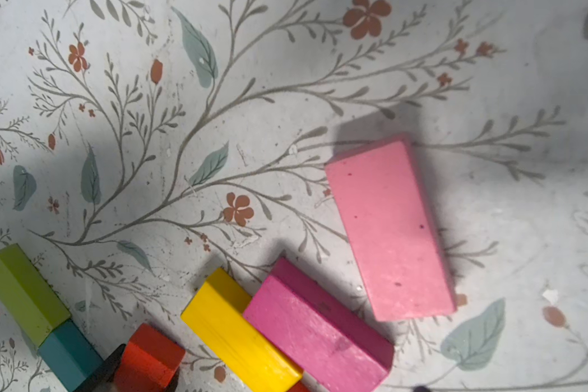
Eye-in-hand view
<question>What's the minimum gripper opening that fits around the magenta block @ (295, 314)?</question>
<answer>31 millimeters</answer>
<question>What's the range from the camera to the yellow block @ (213, 318)?</question>
<answer>179 millimeters</answer>
<question>What's the 3D distance the magenta block @ (295, 314) to the yellow block @ (213, 318)?</question>
<answer>43 millimeters</answer>
